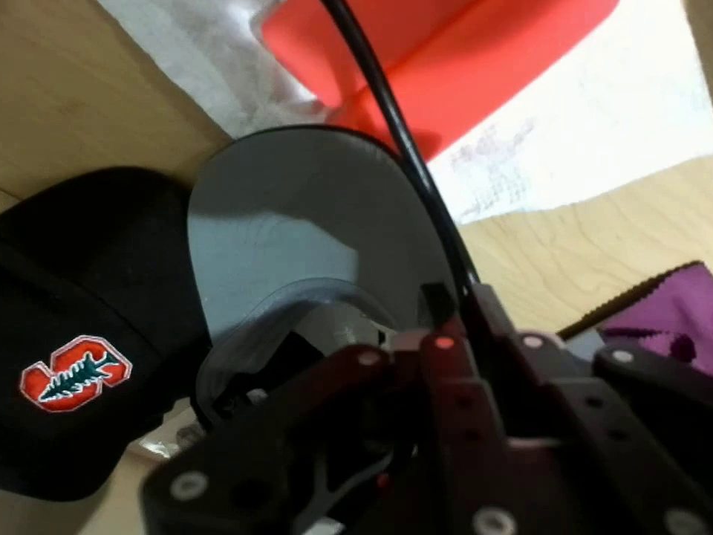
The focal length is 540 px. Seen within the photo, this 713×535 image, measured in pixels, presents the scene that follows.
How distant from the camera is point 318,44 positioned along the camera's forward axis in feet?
0.65

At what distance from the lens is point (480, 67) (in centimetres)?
19.8

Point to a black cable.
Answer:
(396,125)

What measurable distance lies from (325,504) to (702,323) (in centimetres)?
27.6

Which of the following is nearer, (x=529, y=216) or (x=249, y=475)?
(x=249, y=475)

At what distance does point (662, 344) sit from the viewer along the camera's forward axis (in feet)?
1.02

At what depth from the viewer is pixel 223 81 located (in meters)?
0.23

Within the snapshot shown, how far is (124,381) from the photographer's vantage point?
29.8cm

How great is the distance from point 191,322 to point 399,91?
0.17 meters

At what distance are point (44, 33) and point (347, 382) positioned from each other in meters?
0.21

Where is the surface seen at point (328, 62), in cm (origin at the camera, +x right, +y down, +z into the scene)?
(-1.0, -7.6, 20.3)

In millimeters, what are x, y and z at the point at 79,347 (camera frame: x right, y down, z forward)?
(-143, 41, 283)

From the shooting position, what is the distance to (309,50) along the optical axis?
0.658 feet

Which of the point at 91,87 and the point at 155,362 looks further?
the point at 155,362

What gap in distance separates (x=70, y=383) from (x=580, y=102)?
0.28 meters

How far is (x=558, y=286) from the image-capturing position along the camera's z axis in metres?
0.31

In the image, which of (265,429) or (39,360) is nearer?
(265,429)

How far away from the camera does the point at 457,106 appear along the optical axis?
209mm
